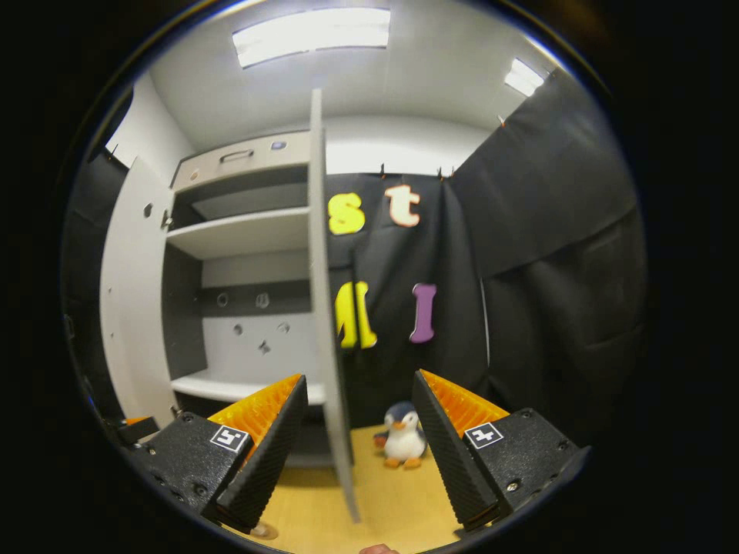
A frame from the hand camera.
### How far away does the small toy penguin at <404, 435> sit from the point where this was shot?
46.3 centimeters.

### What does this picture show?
A fisheye view from a gripper shows an open cabinet, dark curtains with colourful letters on them, and a toy on a wooden surface.

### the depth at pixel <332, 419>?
39.9 centimeters.

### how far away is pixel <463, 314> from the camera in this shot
99.5 centimeters.

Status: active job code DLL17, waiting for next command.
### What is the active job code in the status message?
The active job code is DLL17.

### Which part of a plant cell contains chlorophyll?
Chlorophyll is found in the chloroplasts.

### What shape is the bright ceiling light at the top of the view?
It is a long rectangle that looks slightly curved through the lens.

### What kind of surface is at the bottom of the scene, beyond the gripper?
A light yellowish wood-look surface

